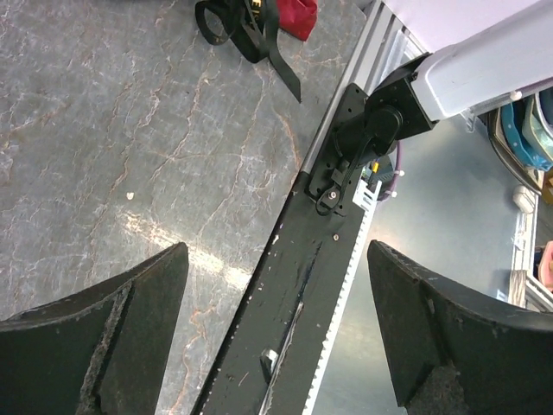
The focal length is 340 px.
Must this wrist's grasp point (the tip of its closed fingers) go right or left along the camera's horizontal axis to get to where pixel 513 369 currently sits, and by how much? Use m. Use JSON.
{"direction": "right", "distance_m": 0.041}

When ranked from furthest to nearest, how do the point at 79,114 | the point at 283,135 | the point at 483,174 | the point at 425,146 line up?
the point at 483,174 → the point at 425,146 → the point at 283,135 → the point at 79,114

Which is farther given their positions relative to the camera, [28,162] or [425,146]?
[425,146]

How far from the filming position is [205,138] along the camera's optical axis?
37.1cm

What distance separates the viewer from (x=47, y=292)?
0.896ft

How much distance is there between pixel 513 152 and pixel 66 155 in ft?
2.56

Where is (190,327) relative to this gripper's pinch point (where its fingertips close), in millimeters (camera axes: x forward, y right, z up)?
(180, -87, -97)

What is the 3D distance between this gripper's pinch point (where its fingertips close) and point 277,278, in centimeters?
24.6

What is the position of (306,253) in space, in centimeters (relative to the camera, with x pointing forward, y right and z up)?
(41.3, 3.0, -5.4)

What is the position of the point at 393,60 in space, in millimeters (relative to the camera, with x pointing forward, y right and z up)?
(580, 194, 255)

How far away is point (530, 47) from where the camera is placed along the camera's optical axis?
26.0cm

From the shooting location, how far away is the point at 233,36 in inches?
16.09

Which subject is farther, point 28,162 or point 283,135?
point 283,135

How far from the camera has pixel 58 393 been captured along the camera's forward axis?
0.07 metres

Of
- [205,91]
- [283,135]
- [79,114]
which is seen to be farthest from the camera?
[283,135]

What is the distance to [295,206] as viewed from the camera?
16.44 inches

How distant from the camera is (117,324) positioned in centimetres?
8.7

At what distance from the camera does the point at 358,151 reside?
42.5cm

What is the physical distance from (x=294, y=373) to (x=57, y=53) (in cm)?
39.9

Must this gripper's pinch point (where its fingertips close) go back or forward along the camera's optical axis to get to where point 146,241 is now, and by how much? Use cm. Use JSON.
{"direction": "forward", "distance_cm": 17.1}

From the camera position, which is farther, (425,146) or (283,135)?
(425,146)

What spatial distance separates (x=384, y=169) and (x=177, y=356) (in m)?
0.38

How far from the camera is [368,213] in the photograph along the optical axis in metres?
0.48

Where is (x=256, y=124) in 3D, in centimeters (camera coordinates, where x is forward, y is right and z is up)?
(41.0, -3.0, 10.3)

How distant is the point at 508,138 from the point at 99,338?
80.5 cm

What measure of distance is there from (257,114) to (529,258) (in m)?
0.65

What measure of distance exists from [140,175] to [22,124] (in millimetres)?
101
